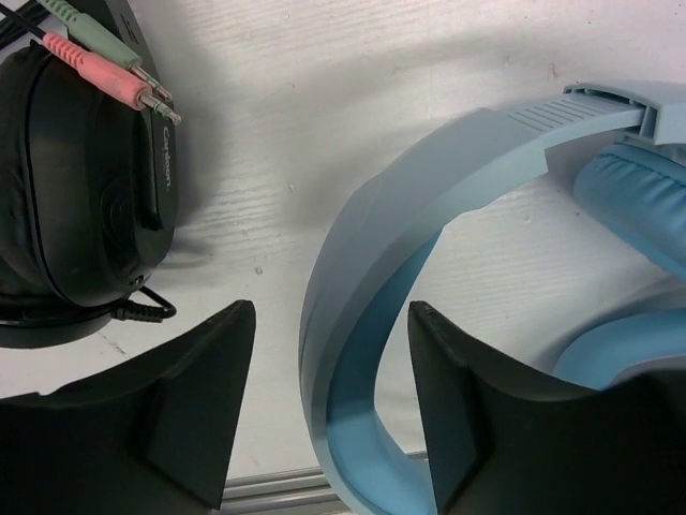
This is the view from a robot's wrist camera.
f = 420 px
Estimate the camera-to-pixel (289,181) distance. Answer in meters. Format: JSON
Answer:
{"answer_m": 0.191}
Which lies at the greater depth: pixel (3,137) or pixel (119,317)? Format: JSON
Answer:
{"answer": "pixel (119,317)"}
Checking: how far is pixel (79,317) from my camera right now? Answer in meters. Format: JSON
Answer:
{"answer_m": 0.155}
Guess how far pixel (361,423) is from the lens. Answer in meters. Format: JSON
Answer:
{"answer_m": 0.144}
